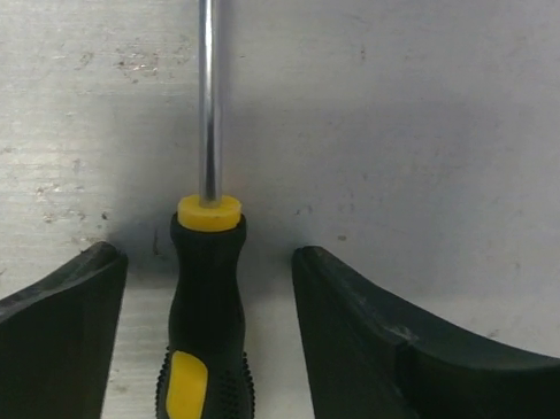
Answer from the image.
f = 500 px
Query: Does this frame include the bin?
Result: no
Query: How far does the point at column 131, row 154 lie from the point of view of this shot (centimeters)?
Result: 13.4 centimeters
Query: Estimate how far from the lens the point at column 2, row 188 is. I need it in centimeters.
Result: 13.4 centimeters
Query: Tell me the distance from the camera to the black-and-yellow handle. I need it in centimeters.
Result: 13.6 centimeters
